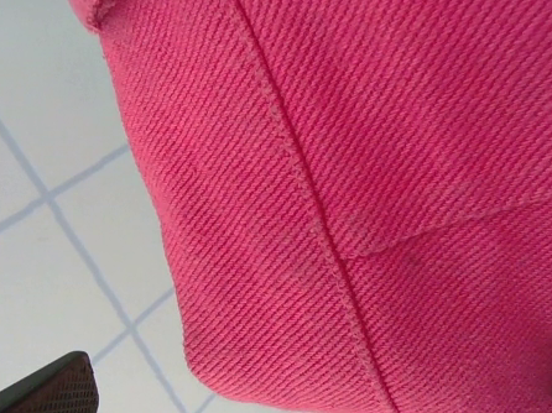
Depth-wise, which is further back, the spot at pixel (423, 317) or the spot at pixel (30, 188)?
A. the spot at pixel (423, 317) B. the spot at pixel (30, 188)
B
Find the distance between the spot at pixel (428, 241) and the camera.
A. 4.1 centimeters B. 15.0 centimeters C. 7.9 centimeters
C
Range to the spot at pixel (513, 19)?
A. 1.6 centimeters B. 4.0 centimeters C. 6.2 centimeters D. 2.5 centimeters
C
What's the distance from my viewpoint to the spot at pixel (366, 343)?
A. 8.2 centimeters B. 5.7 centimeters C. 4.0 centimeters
A
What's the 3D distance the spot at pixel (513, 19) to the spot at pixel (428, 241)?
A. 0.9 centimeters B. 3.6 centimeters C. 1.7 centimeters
B
